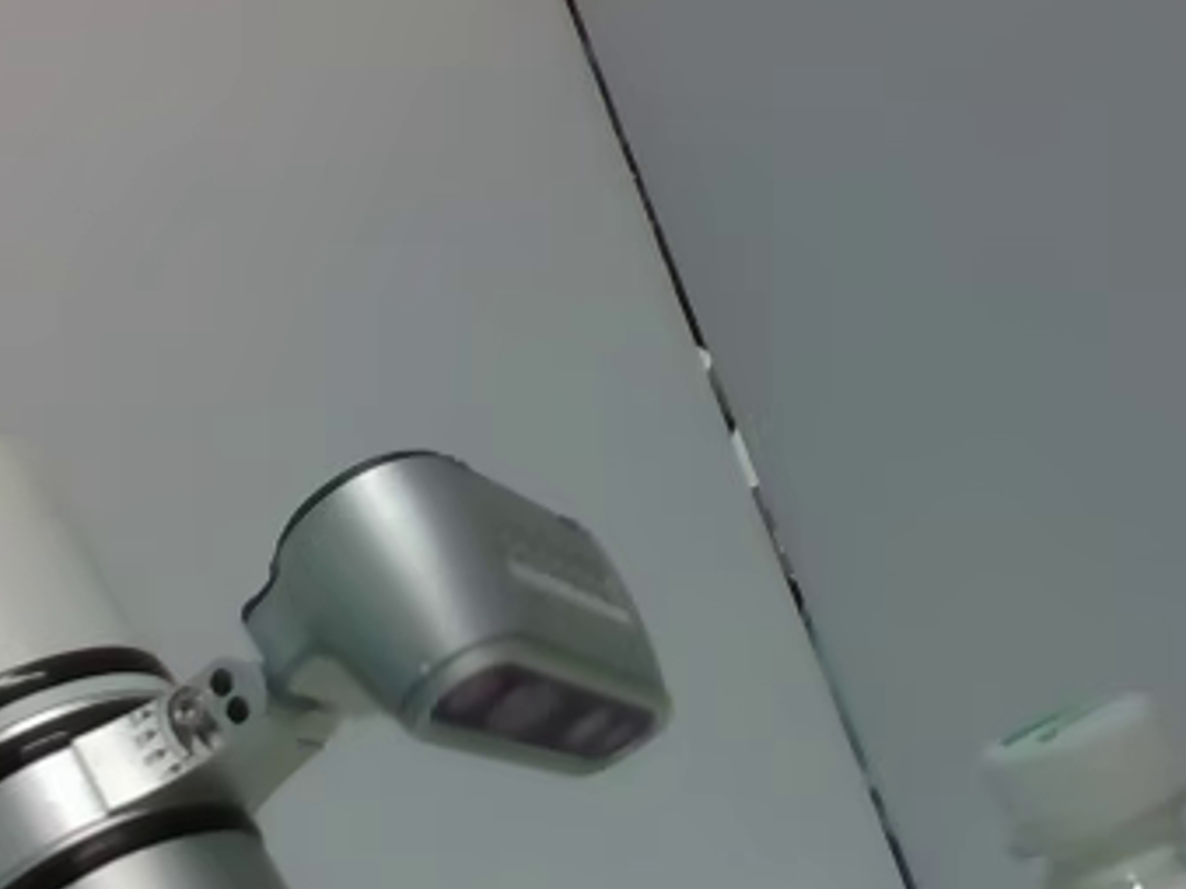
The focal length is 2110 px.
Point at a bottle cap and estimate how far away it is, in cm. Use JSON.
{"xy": [1075, 771], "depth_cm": 36.4}
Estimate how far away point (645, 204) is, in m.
0.945
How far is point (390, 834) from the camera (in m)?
0.885
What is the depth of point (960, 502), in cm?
82.9
